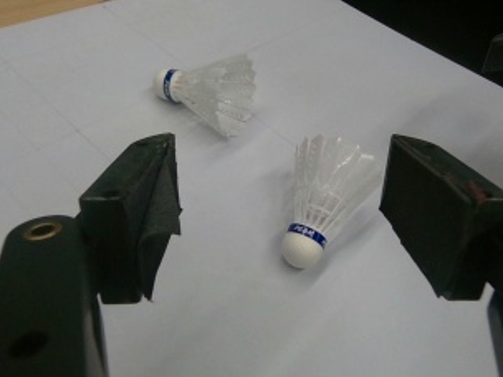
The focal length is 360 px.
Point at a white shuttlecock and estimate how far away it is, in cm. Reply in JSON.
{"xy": [215, 88], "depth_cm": 25.0}
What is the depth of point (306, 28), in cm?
41.8
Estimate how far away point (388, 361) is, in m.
0.201
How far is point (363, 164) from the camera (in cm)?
22.1
